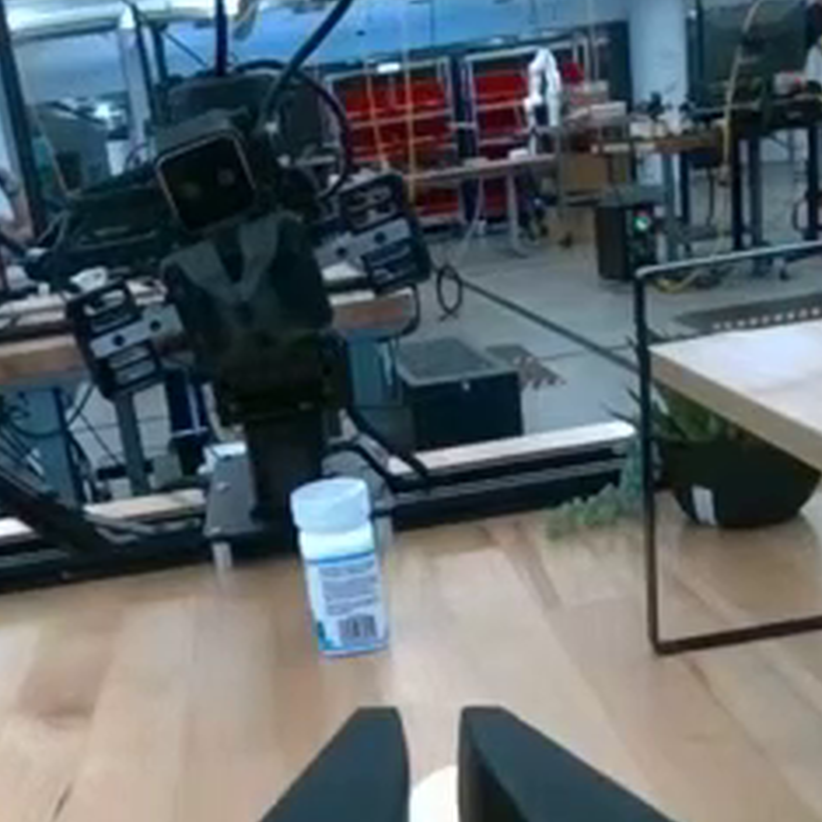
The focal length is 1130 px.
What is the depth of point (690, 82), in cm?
400.2
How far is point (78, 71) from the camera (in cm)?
340.1
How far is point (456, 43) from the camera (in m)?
3.918
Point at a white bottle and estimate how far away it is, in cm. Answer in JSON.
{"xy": [334, 498], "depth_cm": 57.4}
